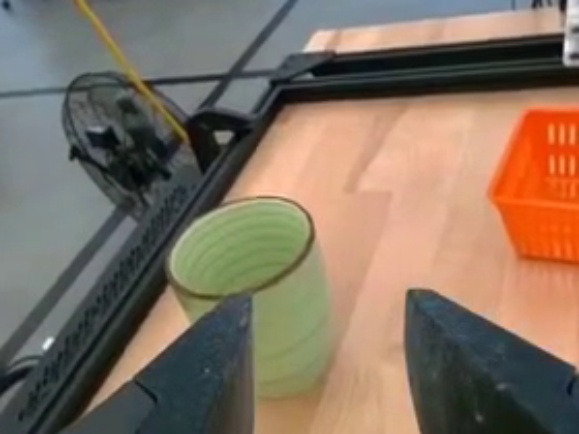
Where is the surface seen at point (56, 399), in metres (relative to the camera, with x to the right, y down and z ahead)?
(-0.155, 0.121, 0.441)

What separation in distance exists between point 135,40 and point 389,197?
3.705 m

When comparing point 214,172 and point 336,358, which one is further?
point 214,172

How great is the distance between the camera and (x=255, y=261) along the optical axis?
1.338ft

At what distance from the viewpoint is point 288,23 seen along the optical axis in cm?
351.3

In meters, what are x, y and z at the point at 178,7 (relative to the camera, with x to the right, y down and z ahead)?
(-0.717, -1.353, 4.245)

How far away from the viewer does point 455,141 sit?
58.7cm

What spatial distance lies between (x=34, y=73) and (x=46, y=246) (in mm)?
1900

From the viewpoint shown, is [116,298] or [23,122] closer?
[116,298]

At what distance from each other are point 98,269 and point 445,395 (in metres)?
2.148

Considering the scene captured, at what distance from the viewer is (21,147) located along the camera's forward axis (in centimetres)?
306.2

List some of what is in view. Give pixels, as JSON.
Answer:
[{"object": "green cup", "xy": [255, 290]}]

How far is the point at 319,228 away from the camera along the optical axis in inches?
21.29

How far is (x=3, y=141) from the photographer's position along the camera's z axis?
3.181 meters

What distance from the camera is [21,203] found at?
263.4 cm

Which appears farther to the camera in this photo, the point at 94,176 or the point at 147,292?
the point at 94,176

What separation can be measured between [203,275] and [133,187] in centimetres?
151.9

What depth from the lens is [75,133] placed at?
1.912 m
